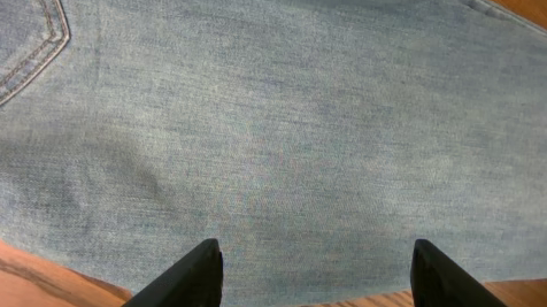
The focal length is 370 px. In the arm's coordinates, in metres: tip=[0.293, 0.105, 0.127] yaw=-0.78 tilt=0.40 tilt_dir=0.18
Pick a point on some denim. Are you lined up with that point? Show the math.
Denim: at (236, 83)
Where the gripper would land: (264, 151)
Error right in the image ≈ -0.017 m
Error up in the image ≈ 0.042 m
Image right, in the arm's axes = (cos(yaw), sin(yaw)) = (cos(-0.78), sin(-0.78)) = (0.711, -0.703)
Image up, in the arm's axes = (-sin(yaw), cos(yaw)) = (0.703, 0.711)
Move = error right · image right + error up · image up = -0.017 · (0.711, -0.703) + 0.042 · (0.703, 0.711) = (0.017, 0.042) m
Target = tip + move = (0.293, 0.105) + (0.017, 0.042) = (0.310, 0.147) m
Distance to move = √(0.017² + 0.042²) = 0.045 m
Lined up (within 0.02 m)? 0.045 ≥ 0.02, so no
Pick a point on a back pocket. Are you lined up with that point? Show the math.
Back pocket: at (9, 22)
Where the gripper would land: (264, 151)
Error right in the image ≈ -0.130 m
Error up in the image ≈ 0.072 m
Image right, in the arm's axes = (cos(yaw), sin(yaw)) = (cos(-0.78), sin(-0.78)) = (0.711, -0.703)
Image up, in the arm's axes = (-sin(yaw), cos(yaw)) = (0.703, 0.711)
Move = error right · image right + error up · image up = -0.130 · (0.711, -0.703) + 0.072 · (0.703, 0.711) = (-0.042, 0.143) m
Target = tip + move = (0.293, 0.105) + (-0.042, 0.143) = (0.251, 0.248) m
Distance to move = √((-0.042)² + 0.143²) = 0.149 m
Lined up (within 0.02 m)? 0.149 ≥ 0.02, so no
